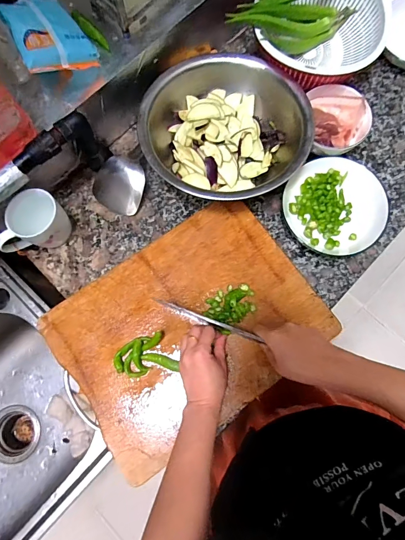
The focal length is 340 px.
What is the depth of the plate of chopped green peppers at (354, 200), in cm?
57.8
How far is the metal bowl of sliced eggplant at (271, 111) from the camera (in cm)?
56.6
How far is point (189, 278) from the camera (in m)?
0.52
